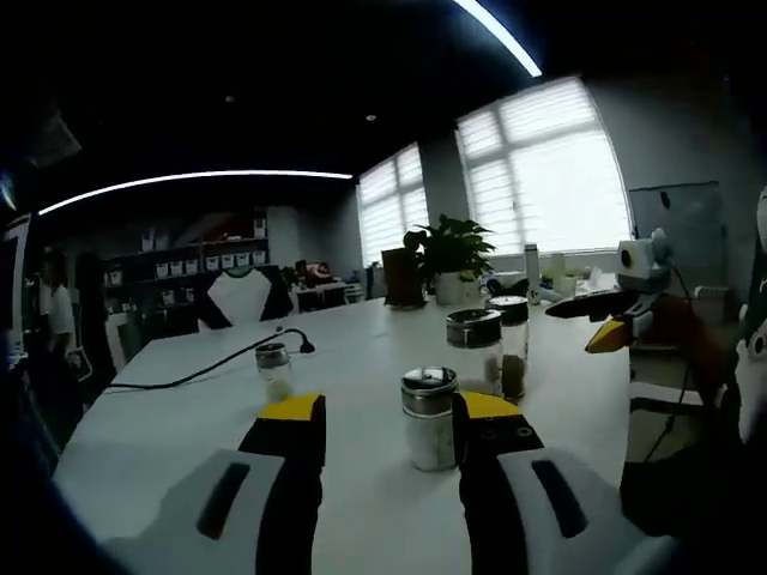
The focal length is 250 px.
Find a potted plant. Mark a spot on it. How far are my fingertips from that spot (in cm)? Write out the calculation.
Where the fingertips would meet: pixel (386, 381), depth ≈ 12.4 cm
Potted plant: pixel (451, 250), depth ≈ 96.9 cm
Forward = object depth - fingertip depth = 96.9 - 12.4 = 84.5 cm
Right of the fingertips ≈ 23.6 cm
Down from the fingertips ≈ -18.3 cm
Total distance = √(forward² + right² + down²) = √(84.5² + 23.6² + (-18.3)²) = 89.6 cm
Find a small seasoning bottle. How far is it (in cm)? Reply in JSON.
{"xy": [272, 359], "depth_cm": 28.0}
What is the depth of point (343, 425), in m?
0.255
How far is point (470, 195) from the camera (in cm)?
262.2
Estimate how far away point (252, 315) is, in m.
1.007
